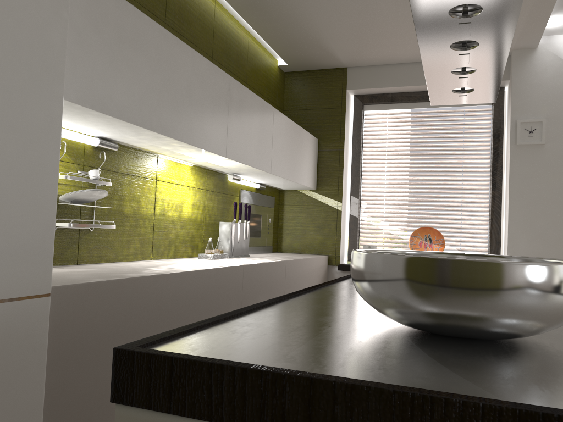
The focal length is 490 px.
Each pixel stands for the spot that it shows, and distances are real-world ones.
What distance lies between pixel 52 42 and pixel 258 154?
5.64ft

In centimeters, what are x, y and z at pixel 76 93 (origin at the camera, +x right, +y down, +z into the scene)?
(-65, -37, 153)

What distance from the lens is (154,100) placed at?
192cm

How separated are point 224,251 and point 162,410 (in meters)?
2.57

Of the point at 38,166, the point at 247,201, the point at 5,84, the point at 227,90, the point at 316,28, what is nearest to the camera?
the point at 5,84

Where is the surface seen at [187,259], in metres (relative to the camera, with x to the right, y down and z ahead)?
(-0.52, 0.27, 2.68)

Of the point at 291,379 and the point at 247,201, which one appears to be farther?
the point at 247,201

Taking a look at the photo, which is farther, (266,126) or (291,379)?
(266,126)

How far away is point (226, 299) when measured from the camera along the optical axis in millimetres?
2279

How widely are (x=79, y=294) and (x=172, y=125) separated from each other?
89 centimetres

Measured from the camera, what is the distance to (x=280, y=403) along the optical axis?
1.38ft

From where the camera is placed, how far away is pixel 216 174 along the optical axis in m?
3.15

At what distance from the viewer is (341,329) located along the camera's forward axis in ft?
2.12

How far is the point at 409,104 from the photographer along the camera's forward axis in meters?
4.08

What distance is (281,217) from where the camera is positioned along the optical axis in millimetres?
4227

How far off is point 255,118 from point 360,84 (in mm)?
1530

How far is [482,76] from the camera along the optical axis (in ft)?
7.06

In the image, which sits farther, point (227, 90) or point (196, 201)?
point (196, 201)

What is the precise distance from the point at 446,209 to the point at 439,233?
58.7 inches

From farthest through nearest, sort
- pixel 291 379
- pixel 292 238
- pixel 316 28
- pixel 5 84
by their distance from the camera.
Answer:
1. pixel 292 238
2. pixel 316 28
3. pixel 5 84
4. pixel 291 379

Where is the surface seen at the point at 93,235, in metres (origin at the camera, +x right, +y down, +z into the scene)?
(-0.81, 0.11, 2.09)

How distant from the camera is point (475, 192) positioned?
389 cm

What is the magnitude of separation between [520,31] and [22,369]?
11.2 ft
